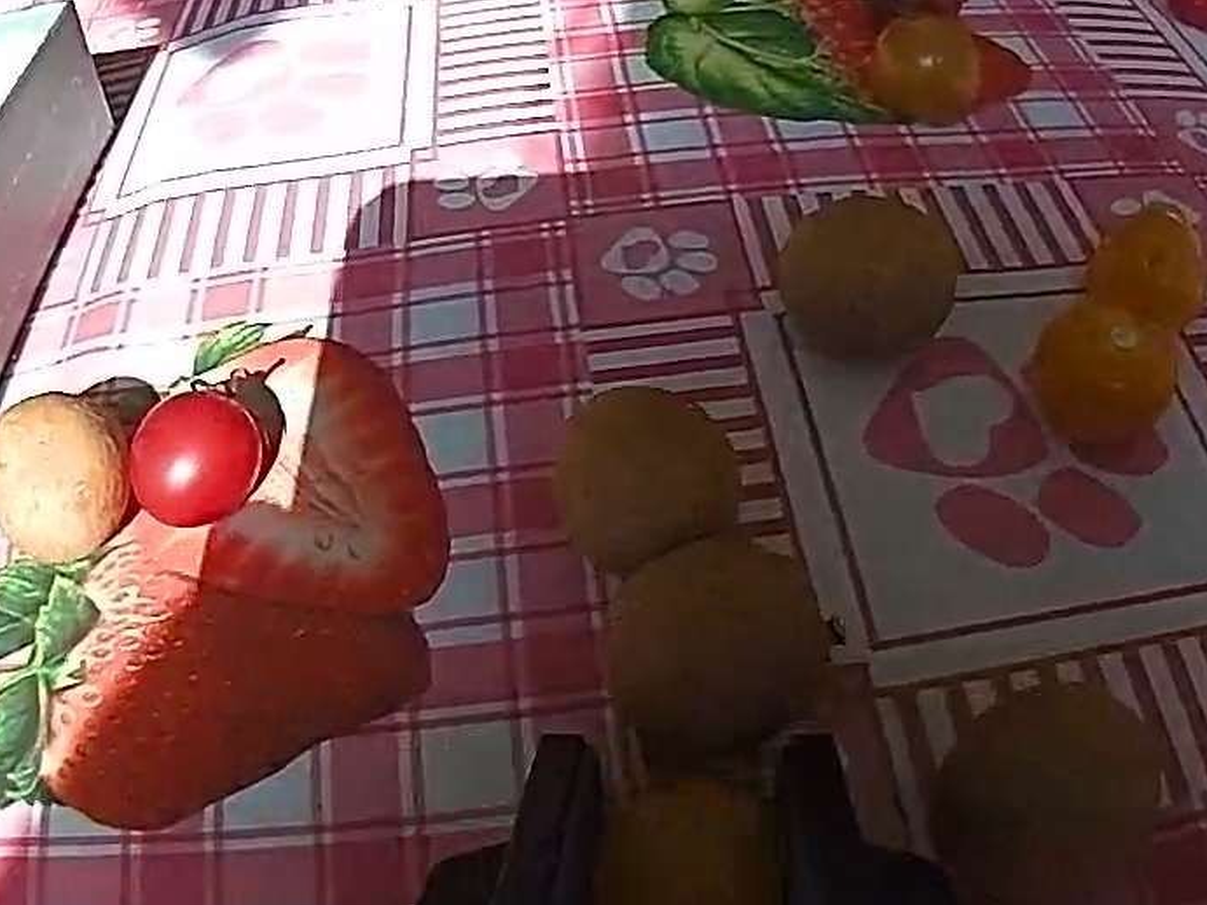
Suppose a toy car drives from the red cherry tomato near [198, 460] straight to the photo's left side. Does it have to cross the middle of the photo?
No.
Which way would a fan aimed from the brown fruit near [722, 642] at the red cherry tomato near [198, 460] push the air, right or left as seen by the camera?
Left.
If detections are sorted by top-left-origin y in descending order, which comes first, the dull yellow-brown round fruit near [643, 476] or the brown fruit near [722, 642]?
The brown fruit.
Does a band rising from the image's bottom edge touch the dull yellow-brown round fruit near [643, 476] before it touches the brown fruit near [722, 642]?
No.
